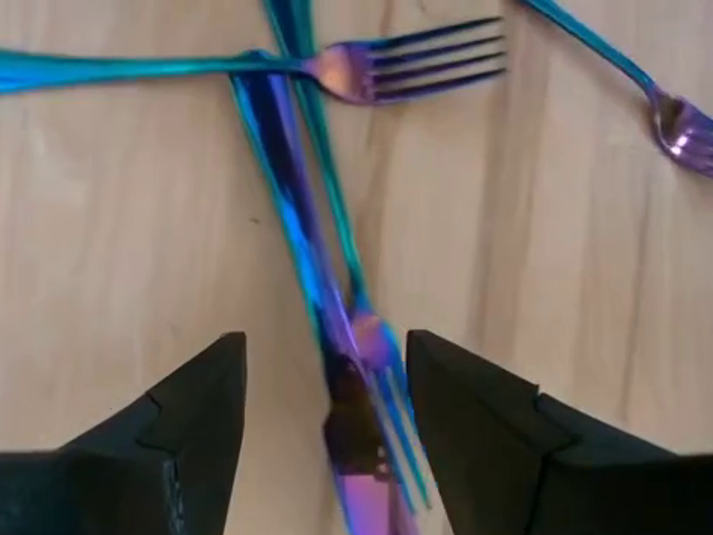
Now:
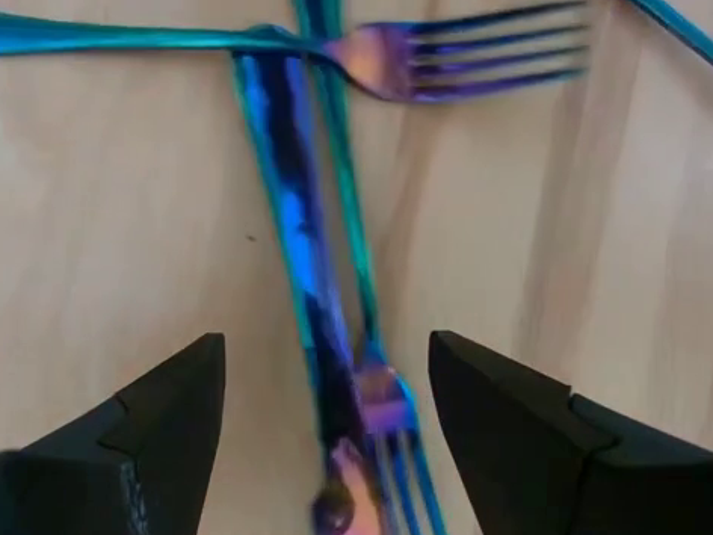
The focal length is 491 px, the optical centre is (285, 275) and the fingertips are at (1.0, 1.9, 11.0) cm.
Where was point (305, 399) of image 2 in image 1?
[310, 346]
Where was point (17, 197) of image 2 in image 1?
[62, 203]
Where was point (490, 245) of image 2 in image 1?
[446, 218]
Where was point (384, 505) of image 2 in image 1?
[377, 424]
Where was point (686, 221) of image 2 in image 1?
[600, 188]
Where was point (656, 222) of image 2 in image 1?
[576, 191]
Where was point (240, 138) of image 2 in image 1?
[240, 143]
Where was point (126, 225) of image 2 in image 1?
[152, 220]
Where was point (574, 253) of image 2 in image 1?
[513, 221]
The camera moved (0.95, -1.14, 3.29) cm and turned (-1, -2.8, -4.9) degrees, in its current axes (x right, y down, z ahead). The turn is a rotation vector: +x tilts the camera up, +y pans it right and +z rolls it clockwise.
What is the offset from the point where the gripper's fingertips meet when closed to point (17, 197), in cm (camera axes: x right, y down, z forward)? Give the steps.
Match in image 1: (62, 203)
Lens distortion: small
Corrected for the turn = (62, 203) rotated by (1, 2.8, 4.9) degrees = (97, 178)
Disparity in x = 97 - 17 = 80 px
Pixels from centre = 97 - 285 = -188 px
Depth = (focal length × move right - pixels from centre × move ahead) / disparity = (491 × 0.95 - (-188) × 3.29) / 80 = (466.45 - (-618.52)) / 80 = 1084.97 / 80 = 13.6 cm
Right of the camera = (x - centre x) × depth / focal length = (17 - 285) × 13.6 / 491 = -7.4 cm
Down from the camera = (y - centre y) × depth / focal length = (197 - 275) × 13.6 / 491 = -2.2 cm
From the fingertips = (right, down, depth) - fingertips = (-7.4, -2.2, 13.6) - (1.0, 1.9, 11.0) = (-8.4, -4.1, 2.6) cm
Would closing now pinch that exact spot? no
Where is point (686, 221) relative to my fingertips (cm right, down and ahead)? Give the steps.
Match in image 1: (600, 188)
Lens distortion: small
Corrected for the turn = (600, 188) rotated by (1, 2.8, 4.9) degrees = (643, 205)
Disparity in x = 643 - 686 = -43 px
Pixels from centre = 643 - 285 = 358 px
Depth = (focal length × move right - pixels from centre × move ahead) / disparity = (491 × 0.95 - 358 × 3.29) / (-43) = (466.45 - 1177.82) / (-43) = -711.37 / (-43) = 16.5 cm
Right of the camera ≈ 13.7 cm
Down from the camera ≈ -1.9 cm
From the fingertips = (right, down, depth) - fingertips = (13.7, -1.9, 16.5) - (1.0, 1.9, 11.0) = (12.7, -3.8, 5.5) cm
Would closing now pinch that exact spot? no
